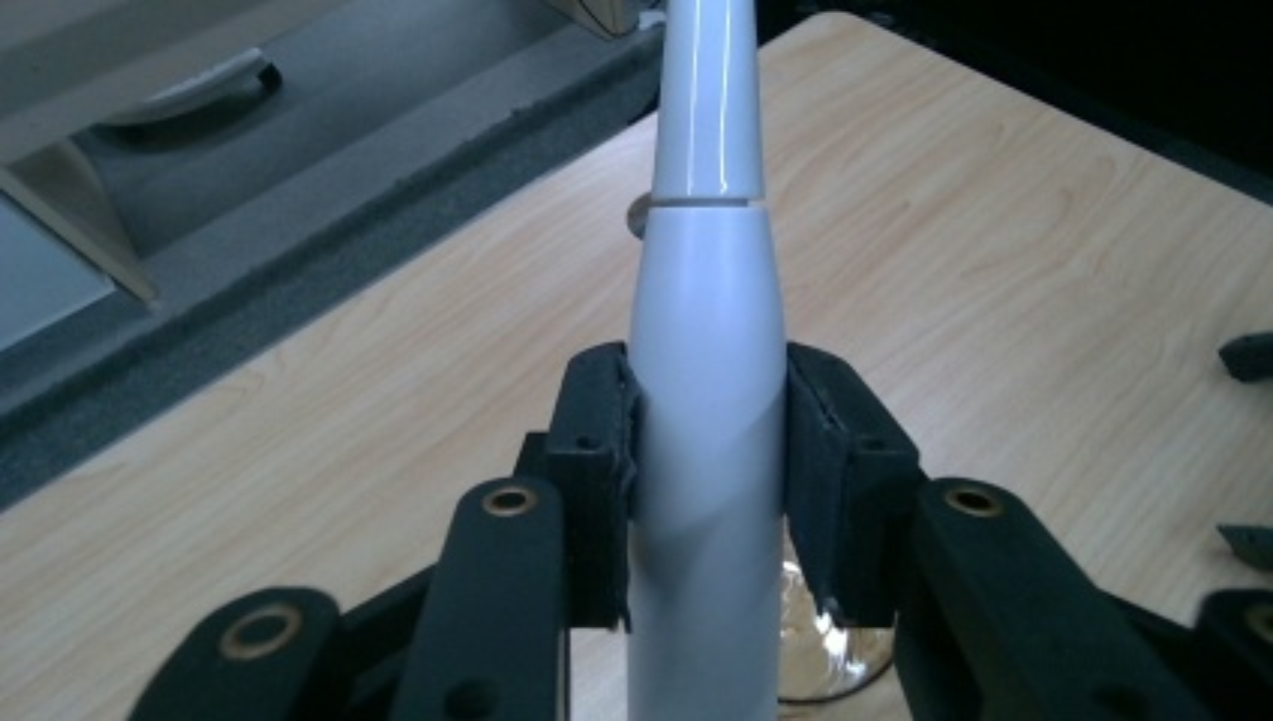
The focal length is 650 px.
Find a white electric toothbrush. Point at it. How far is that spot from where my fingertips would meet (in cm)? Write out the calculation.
Where the fingertips would meet: at (692, 404), depth ≈ 11.4 cm
White electric toothbrush: at (710, 337), depth ≈ 8.9 cm
Forward = object depth − fingertip depth = 8.9 − 11.4 = -2.5 cm
Right of the fingertips ≈ 0.0 cm
Down from the fingertips ≈ -1.1 cm
Straight-line distance = √(forward² + right² + down²) = √((-2.5)² + 0.0² + (-1.1)²) = 2.7 cm
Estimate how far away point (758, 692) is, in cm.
10.1
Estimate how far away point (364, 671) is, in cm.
6.5
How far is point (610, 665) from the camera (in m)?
0.28
